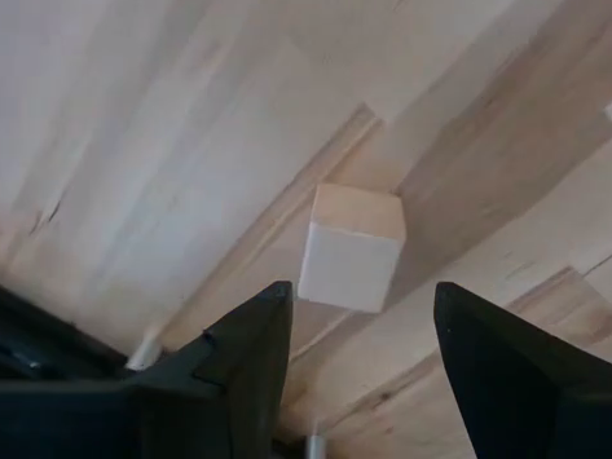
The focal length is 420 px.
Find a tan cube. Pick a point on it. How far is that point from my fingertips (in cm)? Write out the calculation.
Where the fingertips would meet: pixel (371, 303), depth ≈ 11.0 cm
Tan cube: pixel (357, 220), depth ≈ 13.1 cm
Ahead = object depth - fingertip depth = 13.1 - 11.0 = 2.1 cm
Right of the fingertips ≈ -0.2 cm
Down from the fingertips ≈ -2.2 cm
Total distance = √(ahead² + right² + down²) = √(2.1² + (-0.2)² + (-2.2)²) = 3.0 cm
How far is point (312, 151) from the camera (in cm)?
14.1
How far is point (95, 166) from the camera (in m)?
0.15
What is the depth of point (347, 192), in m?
0.14
